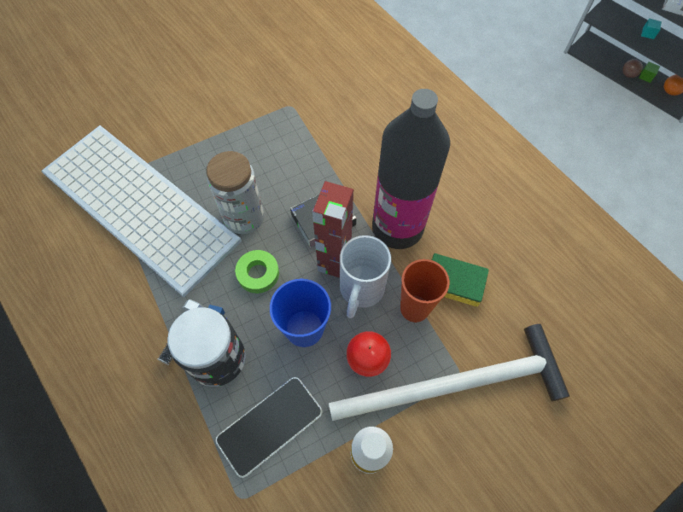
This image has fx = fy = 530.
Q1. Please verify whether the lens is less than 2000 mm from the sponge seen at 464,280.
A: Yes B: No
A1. A

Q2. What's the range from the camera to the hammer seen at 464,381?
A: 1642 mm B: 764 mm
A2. B

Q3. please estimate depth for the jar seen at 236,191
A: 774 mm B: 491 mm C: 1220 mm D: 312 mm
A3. A

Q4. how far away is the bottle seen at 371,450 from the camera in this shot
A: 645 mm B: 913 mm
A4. A

